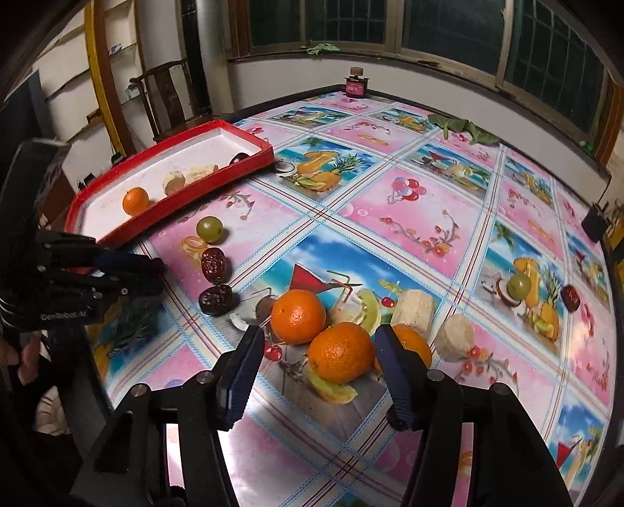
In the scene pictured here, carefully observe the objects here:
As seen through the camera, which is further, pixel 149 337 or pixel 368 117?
pixel 368 117

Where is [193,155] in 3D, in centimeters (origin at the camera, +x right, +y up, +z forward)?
(-20.0, 18.1, 31.6)

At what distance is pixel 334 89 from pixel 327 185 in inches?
21.87

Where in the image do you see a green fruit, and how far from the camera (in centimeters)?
[519, 285], 15.7 centimeters

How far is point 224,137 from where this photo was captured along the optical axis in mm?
354

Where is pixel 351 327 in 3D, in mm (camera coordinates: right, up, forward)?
(18, -32, 127)

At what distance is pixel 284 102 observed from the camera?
1.606 feet

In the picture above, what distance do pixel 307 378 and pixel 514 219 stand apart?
309mm

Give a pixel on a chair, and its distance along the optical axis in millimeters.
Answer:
[164,98], 1071 millimeters

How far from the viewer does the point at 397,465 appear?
10.1 centimetres

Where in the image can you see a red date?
[570, 298]

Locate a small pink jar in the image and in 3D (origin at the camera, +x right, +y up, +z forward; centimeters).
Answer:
(356, 84), at (9.9, 48.1, 48.7)

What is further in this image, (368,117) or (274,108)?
(274,108)

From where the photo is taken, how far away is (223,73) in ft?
4.453

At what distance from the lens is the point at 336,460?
0.106 m

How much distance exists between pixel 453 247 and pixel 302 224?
14.6cm

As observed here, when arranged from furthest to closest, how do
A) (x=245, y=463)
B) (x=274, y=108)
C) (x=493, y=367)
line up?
1. (x=274, y=108)
2. (x=493, y=367)
3. (x=245, y=463)

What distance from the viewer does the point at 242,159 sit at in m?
0.240

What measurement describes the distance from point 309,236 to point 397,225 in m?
0.084

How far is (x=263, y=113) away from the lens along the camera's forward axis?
1.444 feet

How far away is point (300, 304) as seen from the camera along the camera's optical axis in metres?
0.139
